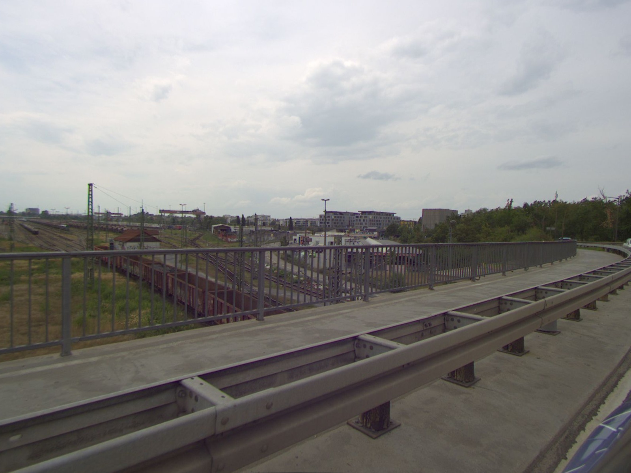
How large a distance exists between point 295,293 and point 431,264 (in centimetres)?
4789

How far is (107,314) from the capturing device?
1554 inches

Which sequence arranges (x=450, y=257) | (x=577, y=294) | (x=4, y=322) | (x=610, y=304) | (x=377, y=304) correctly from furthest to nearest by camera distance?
(x=377, y=304) > (x=4, y=322) > (x=450, y=257) > (x=610, y=304) > (x=577, y=294)

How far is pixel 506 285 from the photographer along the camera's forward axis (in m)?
9.60

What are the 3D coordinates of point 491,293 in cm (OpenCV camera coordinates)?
(369, 116, 841)

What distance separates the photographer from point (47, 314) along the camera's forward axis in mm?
38949

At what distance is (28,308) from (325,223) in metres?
33.6

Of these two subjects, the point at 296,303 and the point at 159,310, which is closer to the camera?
the point at 159,310

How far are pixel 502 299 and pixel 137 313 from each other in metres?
36.2

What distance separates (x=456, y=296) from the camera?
7861 millimetres

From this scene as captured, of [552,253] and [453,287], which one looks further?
[552,253]

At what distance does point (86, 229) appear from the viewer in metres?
50.9

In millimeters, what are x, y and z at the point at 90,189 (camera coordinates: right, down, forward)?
(-30034, -6095, 51003)

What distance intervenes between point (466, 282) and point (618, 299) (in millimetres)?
2961

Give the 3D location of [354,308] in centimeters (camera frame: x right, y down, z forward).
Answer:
(396, 702, 3996)

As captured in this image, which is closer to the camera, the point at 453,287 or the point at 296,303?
the point at 453,287

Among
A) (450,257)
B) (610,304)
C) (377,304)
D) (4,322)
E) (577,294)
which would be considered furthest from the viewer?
(377,304)

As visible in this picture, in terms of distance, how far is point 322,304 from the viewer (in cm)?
4879

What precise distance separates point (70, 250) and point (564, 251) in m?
21.1

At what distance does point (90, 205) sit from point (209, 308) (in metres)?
26.8

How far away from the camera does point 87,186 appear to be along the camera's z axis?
50.8m

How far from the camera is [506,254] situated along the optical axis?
12.1 metres

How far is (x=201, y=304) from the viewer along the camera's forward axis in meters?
38.9
